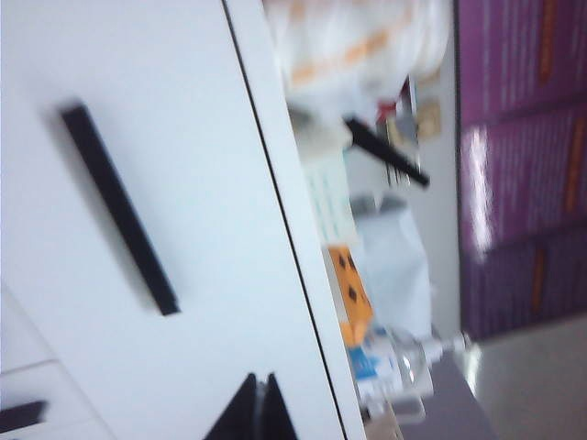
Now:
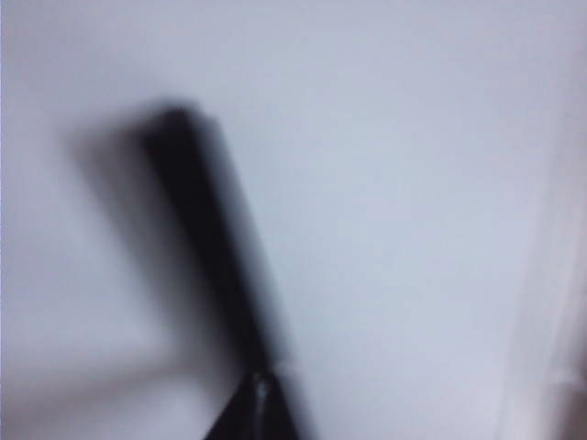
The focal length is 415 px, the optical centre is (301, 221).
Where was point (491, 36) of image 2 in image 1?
[216, 73]
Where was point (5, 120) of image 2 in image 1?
[19, 103]
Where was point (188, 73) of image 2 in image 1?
[87, 86]
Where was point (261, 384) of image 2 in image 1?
on the gripper
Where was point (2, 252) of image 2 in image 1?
[15, 159]
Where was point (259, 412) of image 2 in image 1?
on the gripper
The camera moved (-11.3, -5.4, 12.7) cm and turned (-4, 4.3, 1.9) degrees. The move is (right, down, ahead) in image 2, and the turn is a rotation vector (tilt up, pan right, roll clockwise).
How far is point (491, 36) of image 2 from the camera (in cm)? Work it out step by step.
Match in image 1: (216, 73)
Lens distortion: small
Without the rotation = (216, 73) rotated by (4, -4.3, -1.9) degrees = (174, 40)
Shift in x = 174 - 491 = -317 px
Pixels from centre = 174 - 301 = -127 px
Depth = (focal length * move right - pixels from centre * move ahead) / shift = (415 * (-11.3) - (-127) * 12.7) / (-317) = (-4689.5 - (-1612.9)) / (-317) = -3076.6 / (-317) = 9.7 cm
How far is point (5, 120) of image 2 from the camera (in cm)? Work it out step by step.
Match in image 1: (19, 103)
Lens distortion: small
Without the rotation = (19, 103) rotated by (4, -4.3, -1.9) degrees = (-41, 74)
Shift in x = -41 - 5 = -46 px
Pixels from centre = -41 - 301 = -342 px
Depth = (focal length * move right - pixels from centre * move ahead) / shift = (415 * (-11.3) - (-342) * 12.7) / (-46) = (-4689.5 - (-4343.4)) / (-46) = -346.1 / (-46) = 7.5 cm
